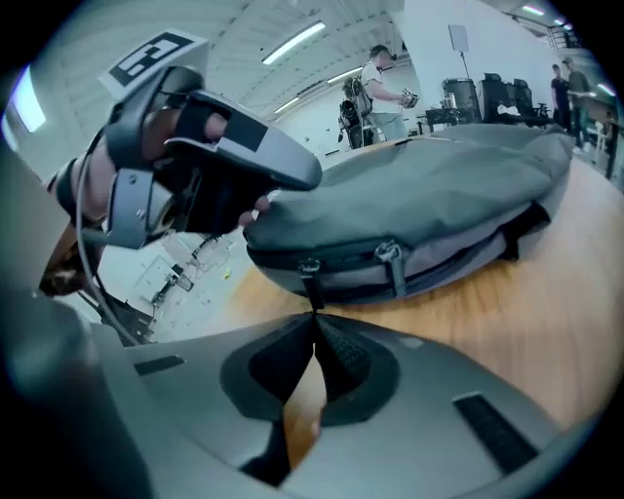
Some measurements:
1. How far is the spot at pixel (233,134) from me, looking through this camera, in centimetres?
8.5cm.
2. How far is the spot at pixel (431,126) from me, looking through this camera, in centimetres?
96.9cm.
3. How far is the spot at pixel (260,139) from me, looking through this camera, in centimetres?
9.3cm.
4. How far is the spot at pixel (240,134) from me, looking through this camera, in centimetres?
8.6cm.
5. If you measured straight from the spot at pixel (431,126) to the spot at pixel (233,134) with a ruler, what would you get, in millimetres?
1832mm.
